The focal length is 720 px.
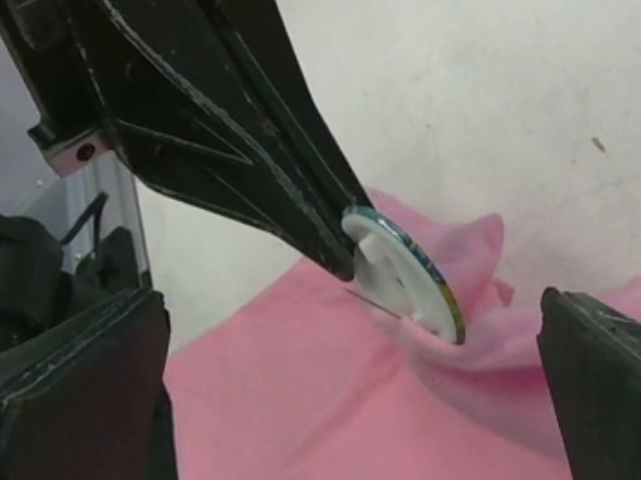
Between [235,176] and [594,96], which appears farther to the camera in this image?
[594,96]

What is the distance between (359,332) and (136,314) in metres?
0.322

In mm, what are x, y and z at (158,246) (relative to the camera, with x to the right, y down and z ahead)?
(-140, 5, 638)

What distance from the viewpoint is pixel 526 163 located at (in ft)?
1.386

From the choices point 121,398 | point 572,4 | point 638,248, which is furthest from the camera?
point 572,4

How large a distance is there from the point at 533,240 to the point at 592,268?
0.129 feet

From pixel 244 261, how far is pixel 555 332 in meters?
0.425

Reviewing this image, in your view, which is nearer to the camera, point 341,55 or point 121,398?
point 121,398

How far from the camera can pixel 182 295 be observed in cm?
58.8

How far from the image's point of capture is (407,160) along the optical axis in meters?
0.486

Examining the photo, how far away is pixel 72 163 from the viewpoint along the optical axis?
21.8cm

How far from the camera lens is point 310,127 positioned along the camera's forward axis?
0.596 ft

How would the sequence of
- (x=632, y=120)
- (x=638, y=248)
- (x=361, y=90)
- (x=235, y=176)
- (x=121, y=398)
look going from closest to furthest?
(x=121, y=398)
(x=235, y=176)
(x=638, y=248)
(x=632, y=120)
(x=361, y=90)

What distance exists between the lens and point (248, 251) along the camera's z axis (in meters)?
0.556

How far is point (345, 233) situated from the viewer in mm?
182

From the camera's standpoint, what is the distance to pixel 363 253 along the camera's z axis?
177 millimetres

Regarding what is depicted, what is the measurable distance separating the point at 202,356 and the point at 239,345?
37 millimetres

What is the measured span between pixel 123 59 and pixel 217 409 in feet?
1.174

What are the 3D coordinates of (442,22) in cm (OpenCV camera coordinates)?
(9.0, -15.9, 51.7)

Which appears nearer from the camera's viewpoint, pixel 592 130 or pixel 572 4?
pixel 592 130

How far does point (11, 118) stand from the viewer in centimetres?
77.8

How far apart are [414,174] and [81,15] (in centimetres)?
32.3

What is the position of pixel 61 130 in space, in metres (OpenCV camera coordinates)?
(-0.076, -0.032, 0.213)
